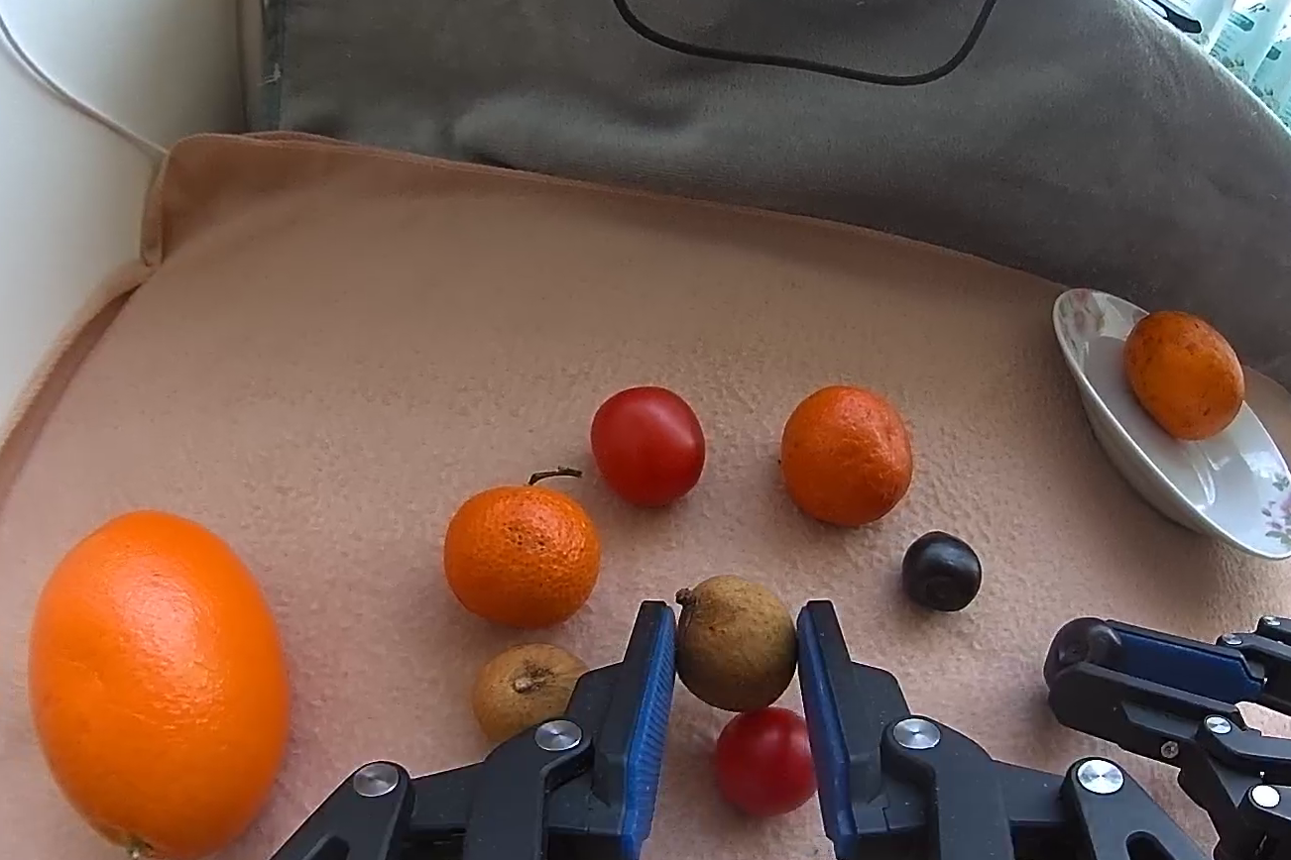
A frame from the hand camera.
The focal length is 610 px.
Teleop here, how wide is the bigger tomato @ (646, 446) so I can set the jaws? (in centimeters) 3.1 cm
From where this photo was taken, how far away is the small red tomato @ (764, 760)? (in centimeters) 11.5 cm
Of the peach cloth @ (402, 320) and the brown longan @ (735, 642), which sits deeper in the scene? the peach cloth
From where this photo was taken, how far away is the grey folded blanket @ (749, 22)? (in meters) 0.200 m
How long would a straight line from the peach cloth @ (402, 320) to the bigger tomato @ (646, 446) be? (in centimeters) 11.0 cm
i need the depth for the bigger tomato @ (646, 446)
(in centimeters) 15.7 cm
